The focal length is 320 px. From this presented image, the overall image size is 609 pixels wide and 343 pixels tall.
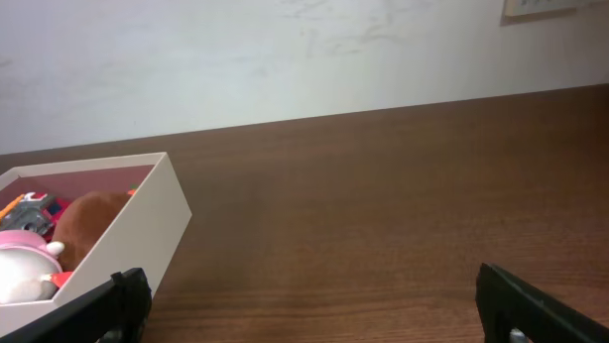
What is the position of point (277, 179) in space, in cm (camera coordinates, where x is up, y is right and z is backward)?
(-1.2, -3.9, -46.0)

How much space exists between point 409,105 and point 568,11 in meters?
0.290

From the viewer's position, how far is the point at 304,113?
62.7 cm

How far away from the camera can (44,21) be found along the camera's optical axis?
0.529 metres

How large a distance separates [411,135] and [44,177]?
1.671 feet

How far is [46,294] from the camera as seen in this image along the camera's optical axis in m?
0.242

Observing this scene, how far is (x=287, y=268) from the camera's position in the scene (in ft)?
1.058

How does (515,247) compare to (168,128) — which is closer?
(515,247)

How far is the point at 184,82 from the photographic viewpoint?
1.934ft

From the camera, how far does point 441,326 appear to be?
25.4 cm

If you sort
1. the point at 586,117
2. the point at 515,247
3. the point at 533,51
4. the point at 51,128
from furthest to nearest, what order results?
the point at 51,128 > the point at 533,51 > the point at 586,117 > the point at 515,247

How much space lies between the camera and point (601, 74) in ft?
1.937

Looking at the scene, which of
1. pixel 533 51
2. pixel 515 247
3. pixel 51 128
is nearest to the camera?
pixel 515 247

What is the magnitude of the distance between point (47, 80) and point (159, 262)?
48.9cm

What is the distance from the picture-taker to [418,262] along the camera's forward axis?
12.20 inches

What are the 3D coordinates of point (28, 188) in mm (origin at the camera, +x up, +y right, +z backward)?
(-21, -335, -386)

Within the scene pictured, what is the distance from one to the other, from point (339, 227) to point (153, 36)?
1.502 ft

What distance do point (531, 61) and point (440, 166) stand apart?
0.323 metres

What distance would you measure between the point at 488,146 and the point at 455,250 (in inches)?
8.91

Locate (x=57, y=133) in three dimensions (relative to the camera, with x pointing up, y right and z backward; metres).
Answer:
(0.077, -0.499, -0.640)

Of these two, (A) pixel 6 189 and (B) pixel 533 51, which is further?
(B) pixel 533 51

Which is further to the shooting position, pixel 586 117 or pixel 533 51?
pixel 533 51

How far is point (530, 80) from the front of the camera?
0.596 meters
